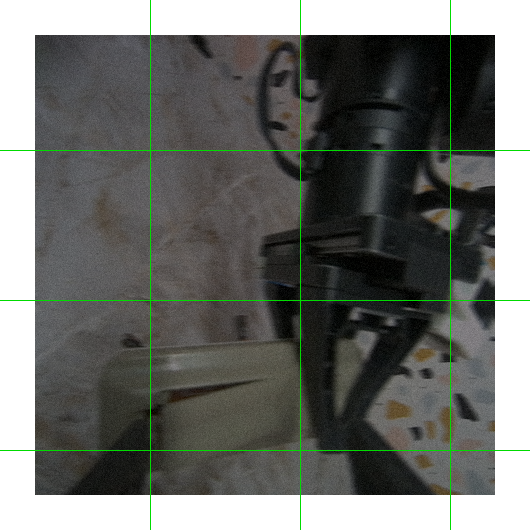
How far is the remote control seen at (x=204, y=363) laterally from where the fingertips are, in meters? left 0.018
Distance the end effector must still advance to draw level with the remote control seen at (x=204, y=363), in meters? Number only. 0.026
